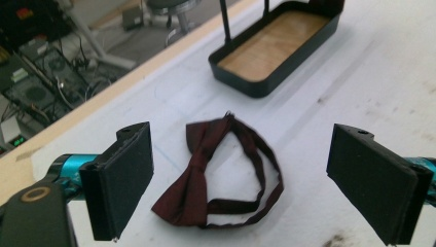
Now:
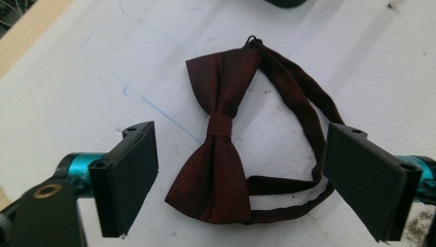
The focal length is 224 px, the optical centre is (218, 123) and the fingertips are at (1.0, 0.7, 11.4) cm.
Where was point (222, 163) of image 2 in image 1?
[194, 184]
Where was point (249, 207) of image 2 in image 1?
[206, 217]
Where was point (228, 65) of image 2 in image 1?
[211, 126]
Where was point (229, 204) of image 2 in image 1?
[193, 210]
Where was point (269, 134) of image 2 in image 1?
[232, 173]
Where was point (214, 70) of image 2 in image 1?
[202, 129]
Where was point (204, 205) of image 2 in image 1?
[177, 213]
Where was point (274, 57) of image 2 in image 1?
[240, 123]
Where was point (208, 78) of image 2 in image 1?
[196, 134]
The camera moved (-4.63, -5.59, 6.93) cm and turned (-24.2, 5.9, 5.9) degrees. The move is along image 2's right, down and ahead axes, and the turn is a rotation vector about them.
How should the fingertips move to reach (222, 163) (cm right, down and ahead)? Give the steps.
Match in image 1: (194, 184)
Lens distortion: small
Corrected for the turn = (194, 184) rotated by (24.2, -5.9, -5.9) degrees = (172, 91)
Shift in y = 91 - 163 = -72 px
Pixels from centre = 91 - 123 = -32 px
Depth = (focal length × move down - pixels from centre × move ahead) / shift = (224 × (-5.59) - (-32) × 6.93) / (-72) = (-1252.16 - (-221.76)) / (-72) = -1030.4 / (-72) = 14.3 cm
Right of the camera = (x - centre x) × depth / focal length = (222 - 218) × 14.3 / 224 = 0.3 cm
Down from the camera = (y - centre y) × depth / focal length = (163 - 123) × 14.3 / 224 = 2.6 cm
Offset = (right, down, depth) - fingertips = (0.3, 2.6, 14.3) - (1.0, 0.7, 11.4) = (-0.7, 1.9, 2.9) cm
Would closing now pinch that exact spot? no
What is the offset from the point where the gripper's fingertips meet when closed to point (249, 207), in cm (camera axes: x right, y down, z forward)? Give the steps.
Match in image 1: (206, 217)
Lens distortion: small
Corrected for the turn = (206, 217) rotated by (24.2, -5.9, -5.9) degrees = (189, 120)
Shift in y = 120 - 207 = -87 px
Pixels from centre = 120 - 123 = -3 px
Depth = (focal length × move down - pixels from centre × move ahead) / shift = (224 × (-5.59) - (-3) × 6.93) / (-87) = (-1252.16 - (-20.79)) / (-87) = -1231.37 / (-87) = 14.2 cm
Right of the camera = (x - centre x) × depth / focal length = (249 - 218) × 14.2 / 224 = 2.0 cm
Down from the camera = (y - centre y) × depth / focal length = (207 - 123) × 14.2 / 224 = 5.3 cm
Offset = (right, down, depth) - fingertips = (2.0, 5.3, 14.2) - (1.0, 0.7, 11.4) = (1.0, 4.6, 2.8) cm
Would closing now pinch that exact spot? no
